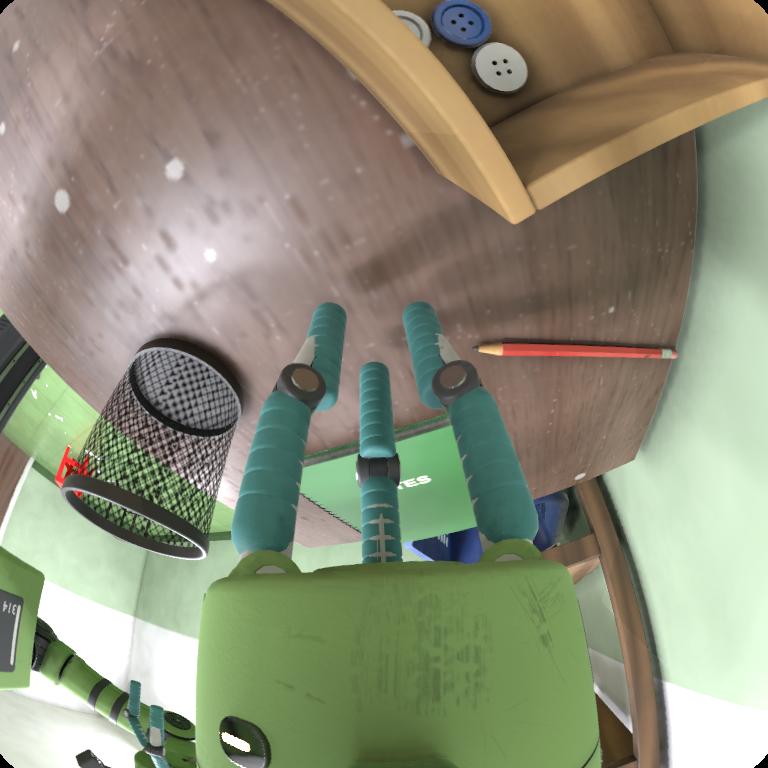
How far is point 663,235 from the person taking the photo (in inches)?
4.57

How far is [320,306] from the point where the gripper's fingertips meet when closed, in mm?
29

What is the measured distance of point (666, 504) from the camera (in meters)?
0.243

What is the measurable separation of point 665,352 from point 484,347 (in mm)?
150

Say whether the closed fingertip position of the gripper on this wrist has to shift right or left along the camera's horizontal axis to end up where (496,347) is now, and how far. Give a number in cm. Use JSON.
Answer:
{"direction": "right", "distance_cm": 6.3}

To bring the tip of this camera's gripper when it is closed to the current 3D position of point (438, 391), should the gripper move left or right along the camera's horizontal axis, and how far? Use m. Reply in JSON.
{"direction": "right", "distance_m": 0.019}

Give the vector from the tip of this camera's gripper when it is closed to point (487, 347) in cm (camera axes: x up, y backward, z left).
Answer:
(0.7, -3.4, -5.8)

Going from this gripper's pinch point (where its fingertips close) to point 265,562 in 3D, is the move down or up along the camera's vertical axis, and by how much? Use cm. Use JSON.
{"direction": "down", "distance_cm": 4.6}

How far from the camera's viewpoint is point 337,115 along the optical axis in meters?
0.088

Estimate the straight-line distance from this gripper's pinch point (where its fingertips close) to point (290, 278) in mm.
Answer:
53

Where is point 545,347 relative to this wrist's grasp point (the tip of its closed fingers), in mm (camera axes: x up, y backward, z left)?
(8, -35, -94)

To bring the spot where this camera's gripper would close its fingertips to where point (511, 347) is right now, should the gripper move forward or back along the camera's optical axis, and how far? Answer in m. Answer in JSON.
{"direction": "forward", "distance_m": 0.034}

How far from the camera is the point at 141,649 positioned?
2.024 m

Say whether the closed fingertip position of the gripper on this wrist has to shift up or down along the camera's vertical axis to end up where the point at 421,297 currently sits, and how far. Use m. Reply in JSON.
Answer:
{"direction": "up", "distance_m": 0.028}

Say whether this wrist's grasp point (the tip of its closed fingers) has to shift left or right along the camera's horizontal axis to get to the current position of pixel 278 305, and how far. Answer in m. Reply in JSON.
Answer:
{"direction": "left", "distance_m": 0.047}

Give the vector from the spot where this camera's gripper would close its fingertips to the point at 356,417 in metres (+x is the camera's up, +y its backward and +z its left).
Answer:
(-0.034, -0.077, 0.014)

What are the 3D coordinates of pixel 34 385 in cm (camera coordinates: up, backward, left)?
(-1.0, -126.7, 240.9)

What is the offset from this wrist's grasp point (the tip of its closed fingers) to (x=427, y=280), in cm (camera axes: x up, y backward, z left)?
(3.5, -1.2, -2.3)
